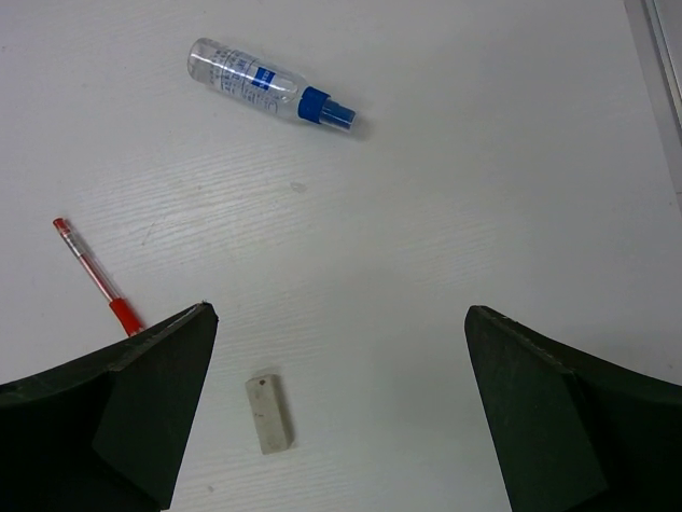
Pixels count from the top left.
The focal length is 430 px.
Does the camera see point (460,378) from a shorter distance than point (55,24)? (yes/no)
Yes.
Does the camera see point (482,239) from a shorter distance than point (43,125)? (yes/no)
Yes.
Give me the range from the camera to point (436,462). A rough figure will do. Don't use digits.
Two hundred ninety-six millimetres.
Any idea how far point (55,24) is from point (43,125)? A rough figure will do. Don't use digits.
Eighty-five millimetres.
does point (219,262) sit further than 100 millimetres away from the lens
(yes/no)
Yes.
Estimate how far from the lens point (389,320) is. A rough figure will do. Don't use digits.
Three hundred four millimetres.
